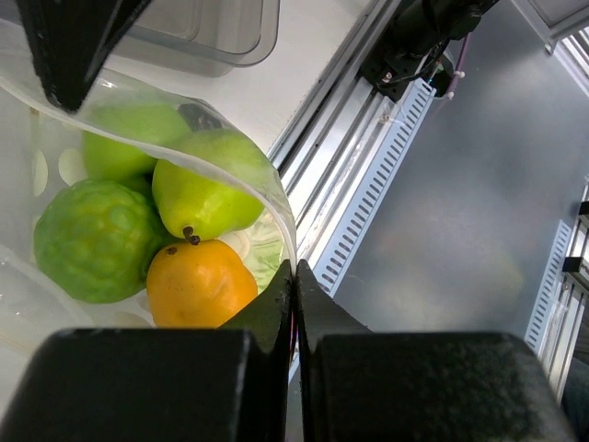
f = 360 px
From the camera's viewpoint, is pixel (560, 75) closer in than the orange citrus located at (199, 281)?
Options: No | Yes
No
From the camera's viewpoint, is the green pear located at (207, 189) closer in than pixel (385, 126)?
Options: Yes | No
Yes
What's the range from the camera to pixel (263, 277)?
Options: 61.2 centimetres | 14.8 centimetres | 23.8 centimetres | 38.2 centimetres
23.8 centimetres
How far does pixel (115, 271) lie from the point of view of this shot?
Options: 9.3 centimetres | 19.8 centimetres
19.8 centimetres
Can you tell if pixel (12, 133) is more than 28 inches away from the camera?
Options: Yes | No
No
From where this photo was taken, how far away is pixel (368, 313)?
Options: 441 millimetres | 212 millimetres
441 millimetres
